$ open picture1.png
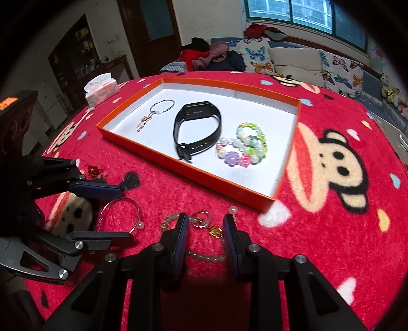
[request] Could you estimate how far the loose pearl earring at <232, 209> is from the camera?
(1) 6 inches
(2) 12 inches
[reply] (1) 6 inches
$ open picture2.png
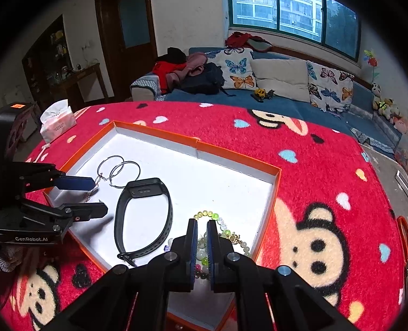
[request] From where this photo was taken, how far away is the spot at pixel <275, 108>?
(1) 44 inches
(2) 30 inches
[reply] (1) 44 inches
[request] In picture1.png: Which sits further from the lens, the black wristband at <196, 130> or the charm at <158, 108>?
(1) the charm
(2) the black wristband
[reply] (1) the charm
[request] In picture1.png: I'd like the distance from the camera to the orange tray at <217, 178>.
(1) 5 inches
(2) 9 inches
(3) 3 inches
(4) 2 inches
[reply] (1) 5 inches
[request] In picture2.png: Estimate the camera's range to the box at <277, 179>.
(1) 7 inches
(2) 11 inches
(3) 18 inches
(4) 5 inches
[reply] (1) 7 inches
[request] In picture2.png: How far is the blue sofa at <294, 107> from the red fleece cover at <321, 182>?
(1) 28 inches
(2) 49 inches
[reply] (2) 49 inches
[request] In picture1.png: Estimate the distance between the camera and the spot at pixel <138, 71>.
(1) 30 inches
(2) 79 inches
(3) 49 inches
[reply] (2) 79 inches
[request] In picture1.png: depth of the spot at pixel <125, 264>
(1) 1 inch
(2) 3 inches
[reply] (2) 3 inches
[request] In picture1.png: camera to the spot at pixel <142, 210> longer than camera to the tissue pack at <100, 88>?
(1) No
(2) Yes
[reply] (1) No
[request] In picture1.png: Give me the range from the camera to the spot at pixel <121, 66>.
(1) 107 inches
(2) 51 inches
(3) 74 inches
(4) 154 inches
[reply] (3) 74 inches
